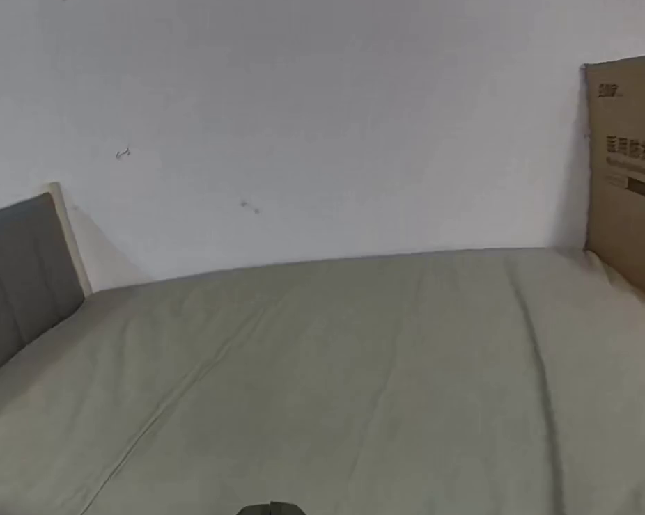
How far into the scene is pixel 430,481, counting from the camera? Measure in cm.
33.3

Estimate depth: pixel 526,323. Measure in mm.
607

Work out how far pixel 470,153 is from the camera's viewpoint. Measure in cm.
96.1

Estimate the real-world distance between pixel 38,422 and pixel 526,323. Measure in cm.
81.5

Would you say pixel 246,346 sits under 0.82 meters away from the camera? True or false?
true

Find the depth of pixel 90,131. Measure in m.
0.995

